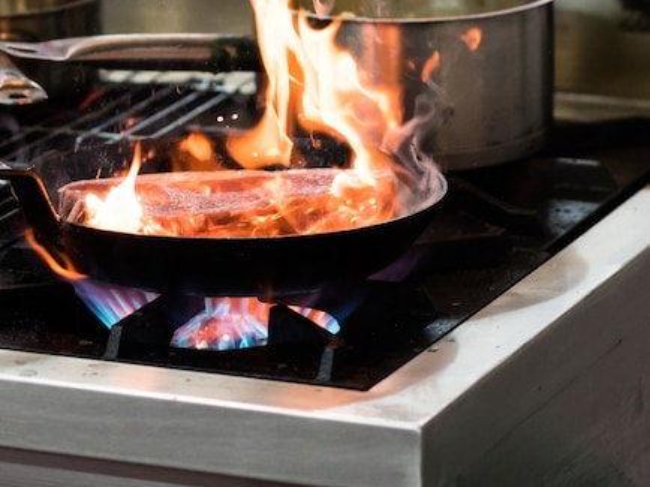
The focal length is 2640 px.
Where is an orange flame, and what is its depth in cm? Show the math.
Pixel: (286, 119)
Endpoints: (140, 233), (391, 26)
Size in pixels = √((391 - 140)² + (233 - 26)²) = 325 px
Real size ≈ 23.0 cm
Depth = focal length × real size / size in pixels = 2640 × 23.0 / 325 = 186.8 cm
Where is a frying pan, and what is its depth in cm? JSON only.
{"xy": [156, 255], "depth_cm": 166.3}
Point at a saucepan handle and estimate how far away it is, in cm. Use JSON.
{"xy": [146, 51], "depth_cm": 195.7}
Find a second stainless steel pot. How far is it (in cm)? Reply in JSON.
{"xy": [445, 24], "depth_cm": 191.7}
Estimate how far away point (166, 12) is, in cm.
228.7
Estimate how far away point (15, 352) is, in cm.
164.7
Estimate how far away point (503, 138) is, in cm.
196.3
